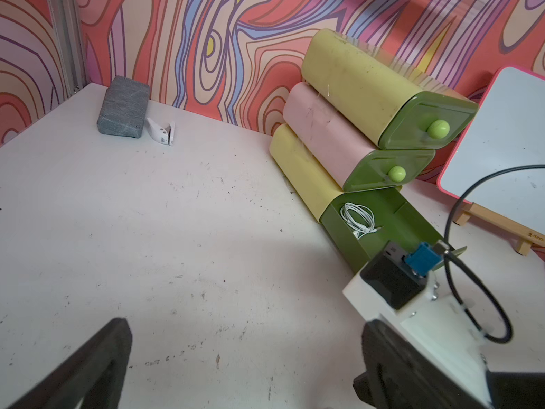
Prompt: How much more distant from the viewpoint is the spot at column 184, row 65 than the spot at column 301, row 392?
Response: Approx. 26.0 cm.

Prompt: Which of the spot at column 189, row 32 and the spot at column 114, row 388 is at the greater distance from the camera?
Response: The spot at column 189, row 32.

Prompt: which one is more distant the spot at column 525, row 323 or the spot at column 426, row 27
Response: The spot at column 426, row 27.

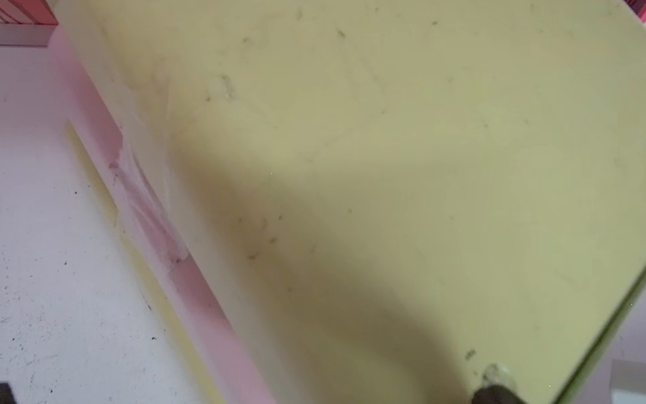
Prompt: Which of the spot at column 151, row 398 and the spot at column 571, row 110 is at the greater distance from the camera?
Response: The spot at column 151, row 398.

Prompt: which one is more distant the spot at column 546, row 123 or the spot at column 628, row 11
Response: The spot at column 628, row 11.

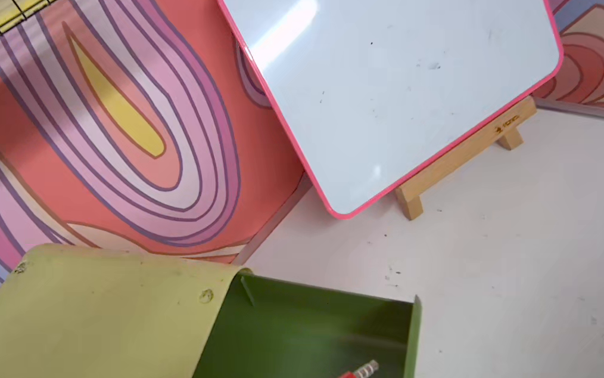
Prompt: Which of the spot at column 539, row 80 and the spot at column 180, row 323 is at the greater distance from the camera?
Response: The spot at column 539, row 80.

Prompt: which one is more distant the spot at column 402, row 281 or the spot at column 327, row 228
Response: The spot at column 327, row 228.

